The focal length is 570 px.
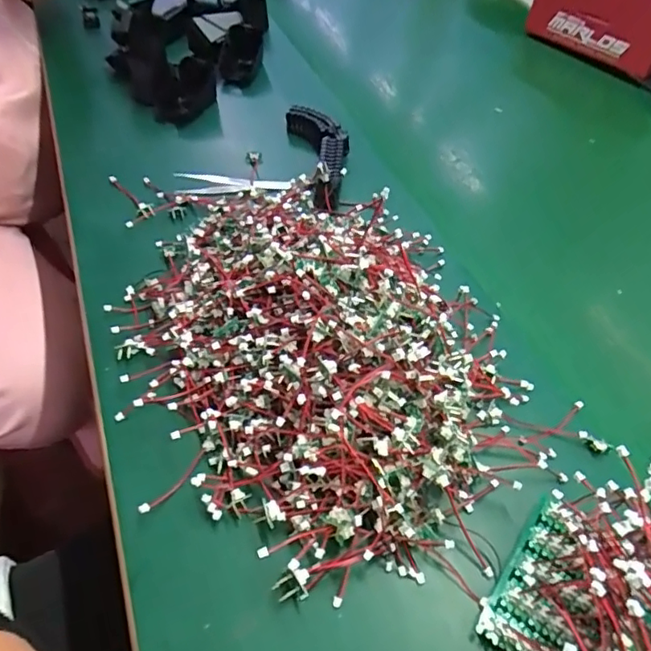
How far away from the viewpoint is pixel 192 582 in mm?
302

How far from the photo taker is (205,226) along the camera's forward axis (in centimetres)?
47.5

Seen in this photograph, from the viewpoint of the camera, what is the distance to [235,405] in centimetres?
34.9

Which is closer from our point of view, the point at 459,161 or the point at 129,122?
the point at 129,122

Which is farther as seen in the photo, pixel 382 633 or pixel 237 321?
pixel 237 321

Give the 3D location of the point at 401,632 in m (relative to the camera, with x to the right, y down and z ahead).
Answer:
(0.039, 0.157, 0.288)

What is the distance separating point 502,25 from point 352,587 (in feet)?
3.905

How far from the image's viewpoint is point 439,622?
293 mm

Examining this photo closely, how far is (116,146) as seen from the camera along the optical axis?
0.561 metres

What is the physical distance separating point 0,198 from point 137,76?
0.211 metres

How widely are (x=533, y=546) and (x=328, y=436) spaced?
126 millimetres

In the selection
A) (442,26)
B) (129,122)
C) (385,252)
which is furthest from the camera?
(442,26)

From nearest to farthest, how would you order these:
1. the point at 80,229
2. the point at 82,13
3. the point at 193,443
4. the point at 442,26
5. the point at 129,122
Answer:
the point at 193,443, the point at 80,229, the point at 129,122, the point at 82,13, the point at 442,26

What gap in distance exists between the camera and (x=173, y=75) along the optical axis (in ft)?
1.985

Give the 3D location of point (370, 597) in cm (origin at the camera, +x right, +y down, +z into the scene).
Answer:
(2.4, 14.4, 30.0)

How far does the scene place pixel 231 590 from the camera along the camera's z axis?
299mm

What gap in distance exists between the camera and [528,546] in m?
0.309

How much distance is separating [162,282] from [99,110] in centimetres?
28.6

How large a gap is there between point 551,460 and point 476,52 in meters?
1.096

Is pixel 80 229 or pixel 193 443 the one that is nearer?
pixel 193 443

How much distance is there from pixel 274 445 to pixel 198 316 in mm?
112

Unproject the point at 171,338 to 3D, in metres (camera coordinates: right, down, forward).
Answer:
(-0.105, 0.009, 0.386)

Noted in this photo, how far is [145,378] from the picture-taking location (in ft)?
1.230
